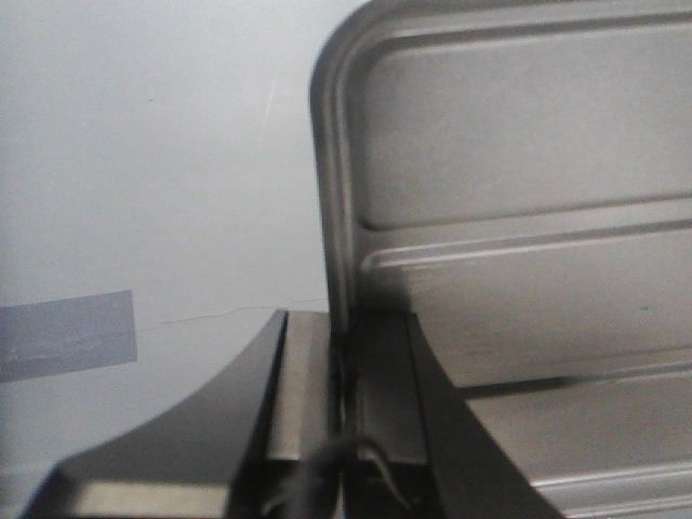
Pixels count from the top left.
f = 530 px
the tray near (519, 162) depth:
111 mm
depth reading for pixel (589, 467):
129 mm
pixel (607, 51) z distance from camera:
103 mm
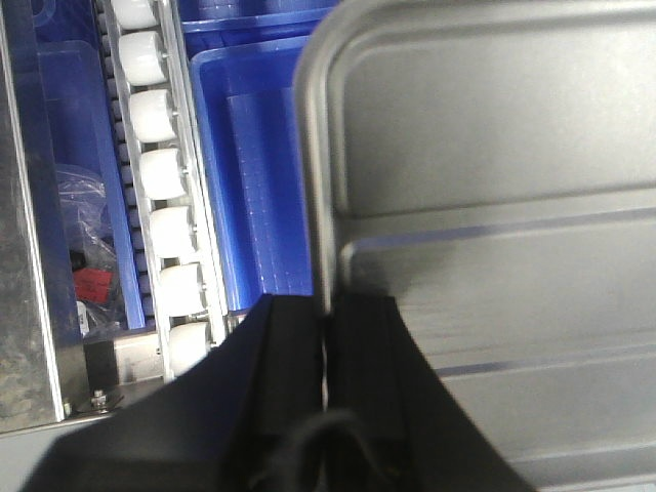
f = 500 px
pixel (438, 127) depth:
111 mm
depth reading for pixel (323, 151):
108 mm
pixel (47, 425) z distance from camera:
266 mm
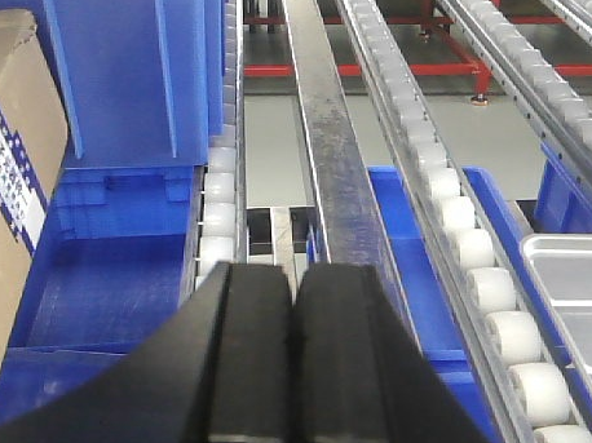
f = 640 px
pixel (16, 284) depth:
322 mm
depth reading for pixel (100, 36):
373 mm
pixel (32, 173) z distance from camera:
353 mm
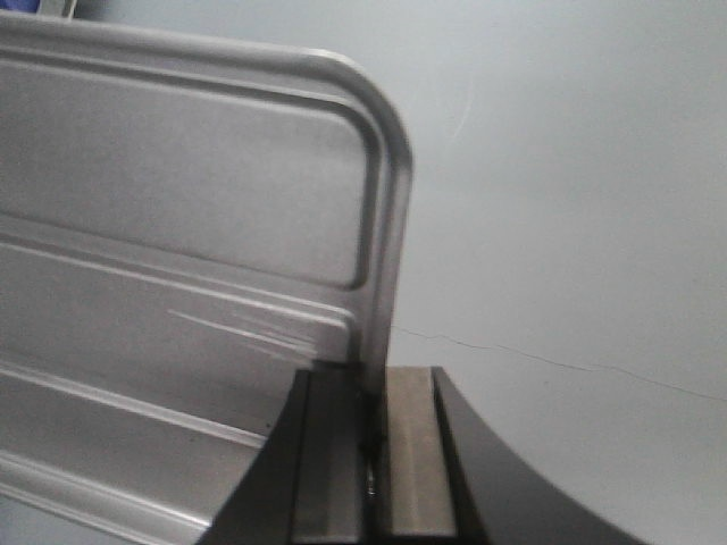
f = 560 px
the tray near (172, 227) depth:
123 mm
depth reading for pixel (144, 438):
143 mm
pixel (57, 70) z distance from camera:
118 mm
